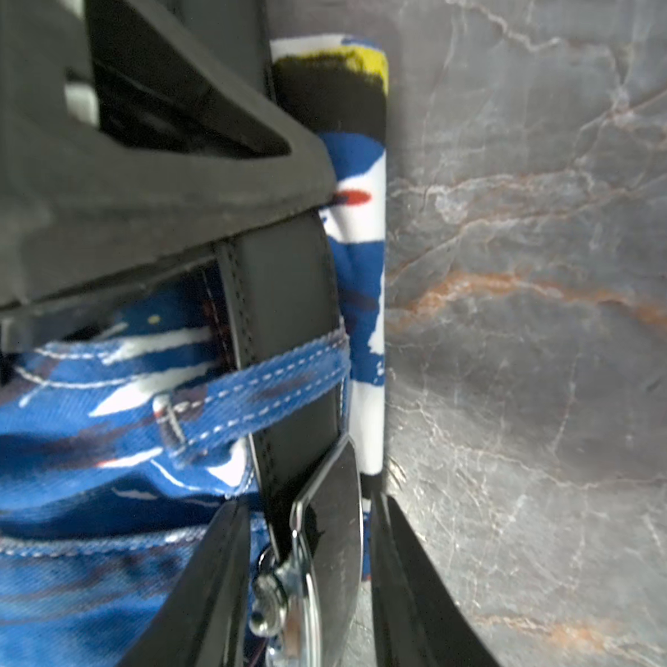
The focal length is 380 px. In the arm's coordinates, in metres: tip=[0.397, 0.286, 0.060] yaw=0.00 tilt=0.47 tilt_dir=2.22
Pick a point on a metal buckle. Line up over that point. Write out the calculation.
Metal buckle: pixel (332, 554)
Spot straight below the gripper: (305, 541)
Offset right in the picture ≈ 0.005 m
Offset up in the picture ≈ -0.007 m
Picture right, in the arm's axes = (cos(yaw), sin(yaw)) = (cos(0.00), sin(0.00)) = (1.000, 0.000)
Picture up, in the arm's axes = (-sin(yaw), cos(yaw)) = (0.000, 1.000)
Move = offset right * picture right + offset up * picture up = 0.005 * (1.000, 0.000) + (-0.007) * (0.000, 1.000) = (0.005, -0.007) m
Target = tip + move = (0.397, 0.286) + (0.005, -0.007) = (0.402, 0.279) m
Length of the move = sqrt(0.005^2 + (-0.007)^2) = 0.009 m
Lined up to begin with (within 0.02 m)? 0.009 < 0.02, so yes
